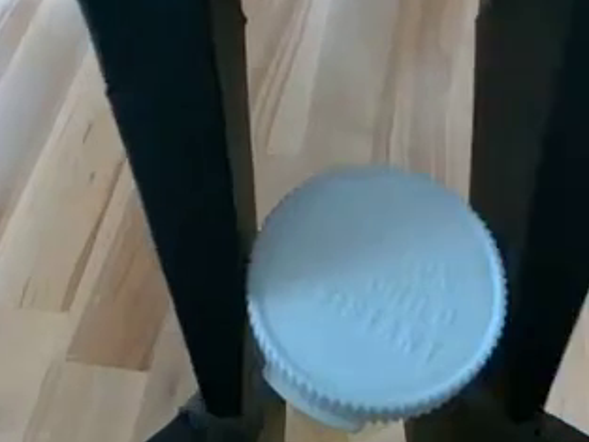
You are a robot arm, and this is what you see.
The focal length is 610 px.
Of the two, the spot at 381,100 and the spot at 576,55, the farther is the spot at 381,100.
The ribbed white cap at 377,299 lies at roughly 6.5 cm from the camera.
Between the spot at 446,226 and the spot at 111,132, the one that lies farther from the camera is the spot at 111,132.
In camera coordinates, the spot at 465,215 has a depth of 6.9 cm.
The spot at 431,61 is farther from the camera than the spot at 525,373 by 26.2 cm.
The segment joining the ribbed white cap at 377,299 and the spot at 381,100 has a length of 26.9 cm.
